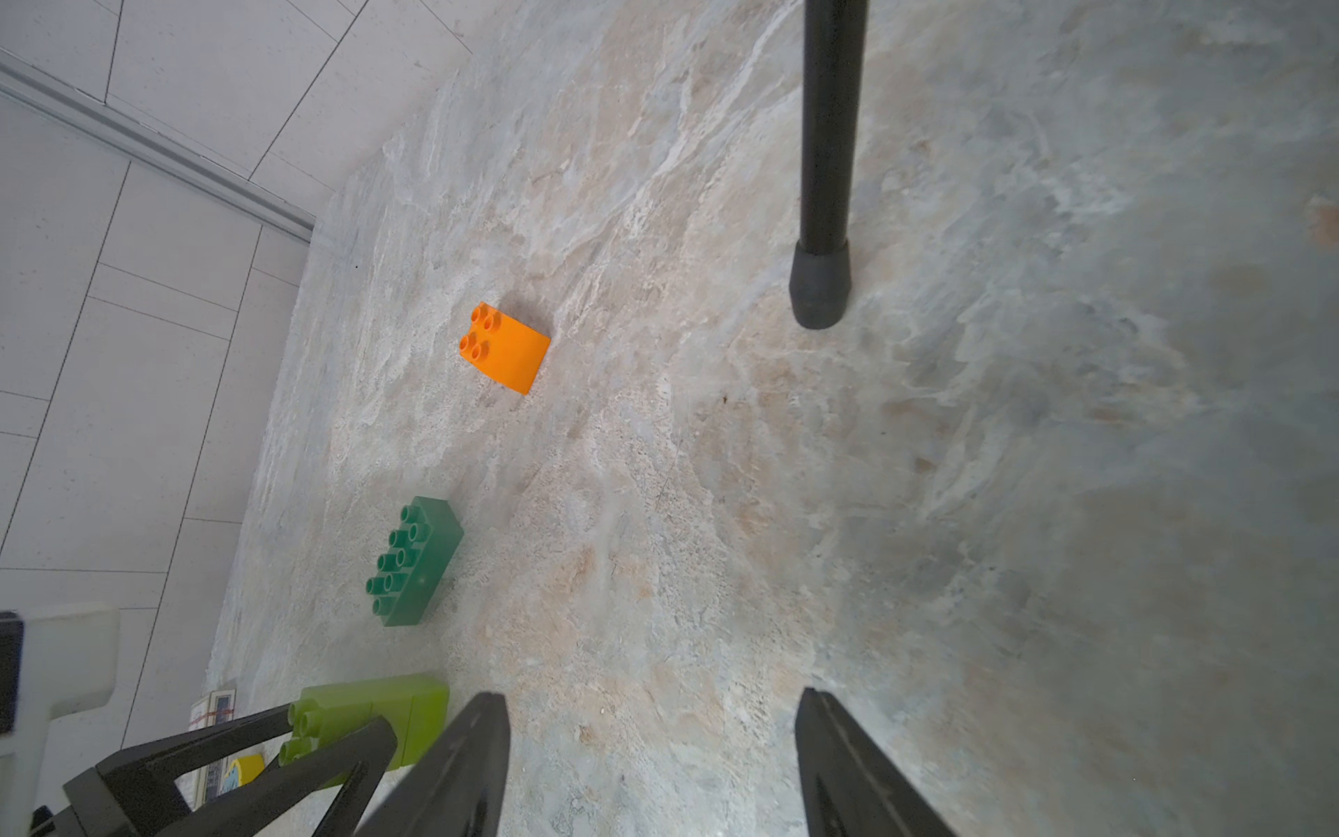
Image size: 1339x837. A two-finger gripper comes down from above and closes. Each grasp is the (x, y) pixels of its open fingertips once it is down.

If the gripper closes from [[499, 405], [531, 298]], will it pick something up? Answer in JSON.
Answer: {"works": true}

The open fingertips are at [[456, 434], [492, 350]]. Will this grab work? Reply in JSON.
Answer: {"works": false, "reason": "finger_hits_object"}

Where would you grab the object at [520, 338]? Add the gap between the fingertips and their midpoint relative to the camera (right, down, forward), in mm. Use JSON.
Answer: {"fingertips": [[492, 393], [531, 304]], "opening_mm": 52, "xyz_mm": [-77, -49, 266]}

